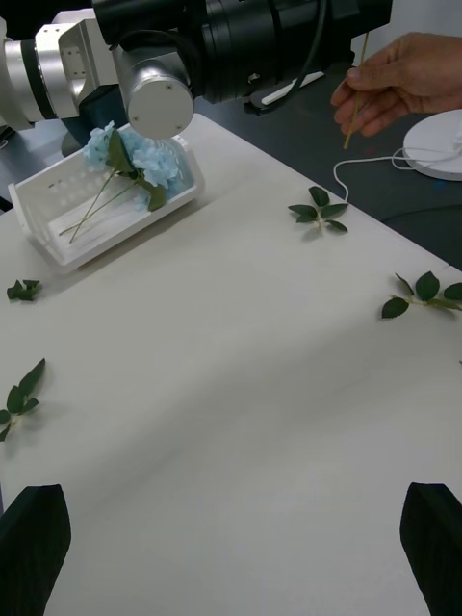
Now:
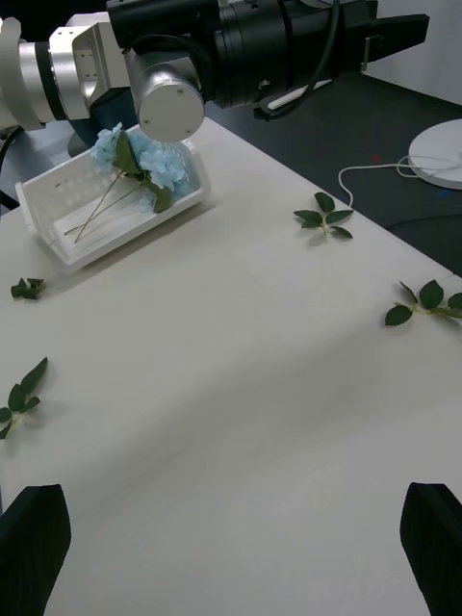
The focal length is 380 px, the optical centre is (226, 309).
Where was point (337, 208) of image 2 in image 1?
[332, 202]
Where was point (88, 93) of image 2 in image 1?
[76, 92]
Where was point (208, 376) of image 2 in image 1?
[206, 373]
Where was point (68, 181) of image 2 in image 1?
[62, 181]
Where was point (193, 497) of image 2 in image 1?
[194, 494]
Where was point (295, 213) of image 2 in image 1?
[289, 208]
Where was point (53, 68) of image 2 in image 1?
[40, 67]
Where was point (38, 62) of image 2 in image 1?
[25, 60]
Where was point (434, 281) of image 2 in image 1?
[430, 273]
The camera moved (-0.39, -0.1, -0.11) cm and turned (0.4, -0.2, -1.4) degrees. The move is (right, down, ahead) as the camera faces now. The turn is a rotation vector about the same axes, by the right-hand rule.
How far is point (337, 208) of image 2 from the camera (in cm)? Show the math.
Match in image 1: (332, 202)
Lens distortion: small
Corrected for the turn = (332, 202) rotated by (-0.4, 0.2, 1.4) degrees = (336, 207)
Parallax in x = 336 - 337 = -1 px, too small to triangulate
Estimated depth ≈ 71.7 cm
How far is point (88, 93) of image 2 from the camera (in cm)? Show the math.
Match in image 1: (76, 92)
Lens distortion: small
Corrected for the turn = (76, 92) rotated by (-0.4, 0.2, 1.4) degrees = (83, 92)
Parallax in x = 83 - 88 = -5 px, too small to triangulate
Estimated depth ≈ 36.3 cm
